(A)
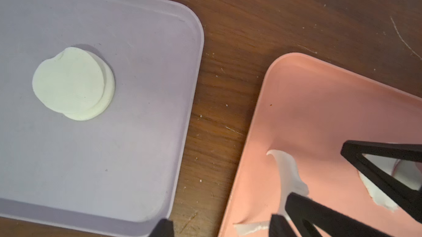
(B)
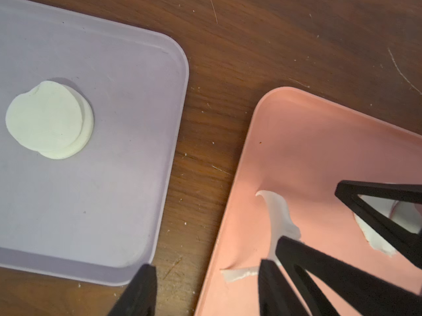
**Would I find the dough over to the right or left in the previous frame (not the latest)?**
left

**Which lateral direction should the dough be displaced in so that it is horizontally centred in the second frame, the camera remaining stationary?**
right

